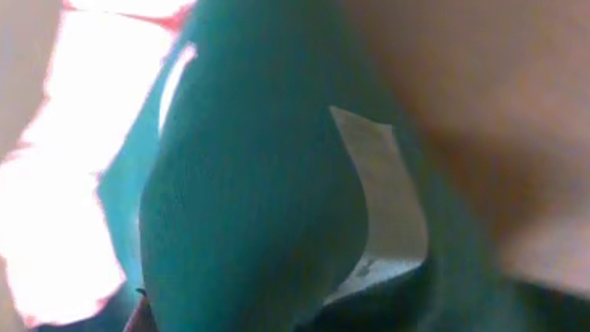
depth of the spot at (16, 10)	37.4 centimeters.
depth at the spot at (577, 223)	21.0 centimeters.
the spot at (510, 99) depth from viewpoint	22.1 centimeters.
